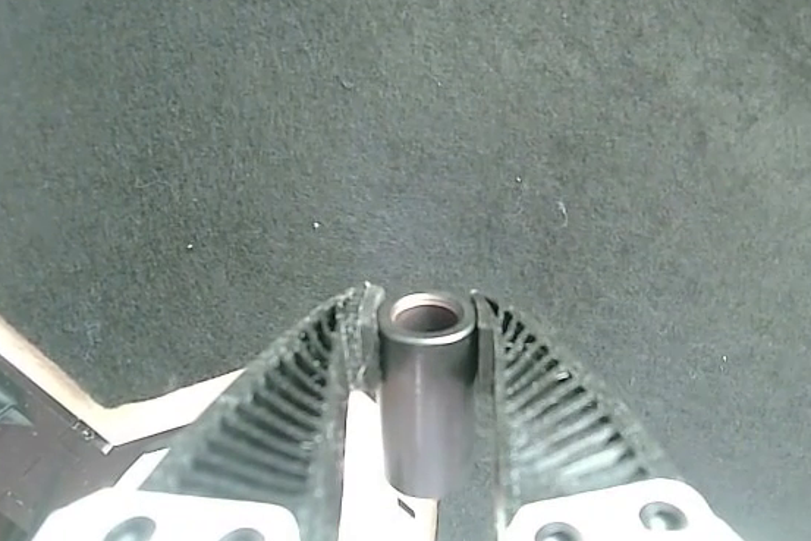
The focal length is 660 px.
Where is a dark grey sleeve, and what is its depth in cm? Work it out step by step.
Pixel: (426, 392)
Edge pixels: (428, 293), (428, 497)
Apparent span = 497 − 293 = 204 px
Actual span ≈ 4.1 cm
Depth = focal length × actual span ÷ apparent span = 660 × 4.1 ÷ 204 = 13.3 cm
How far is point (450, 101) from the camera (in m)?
0.246
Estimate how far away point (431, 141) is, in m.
0.245
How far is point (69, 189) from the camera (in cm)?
22.4
